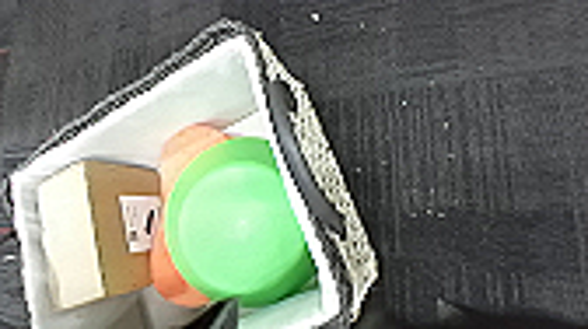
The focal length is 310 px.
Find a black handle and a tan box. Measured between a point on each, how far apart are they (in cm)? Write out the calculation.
Black handle: pixel (281, 103), depth ≈ 23.8 cm
Tan box: pixel (99, 271), depth ≈ 35.1 cm
Difference in the image plane ≈ 27.1 cm
Depth difference = 35.1 - 23.8 = 11.3 cm
Distance = sqrt(difference in the image plane^2 + depth difference^2) = sqrt(27.1^2 + 11.3^2) = 29.4 cm
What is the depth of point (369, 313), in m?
0.37
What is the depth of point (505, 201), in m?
0.33
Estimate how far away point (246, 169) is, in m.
0.31
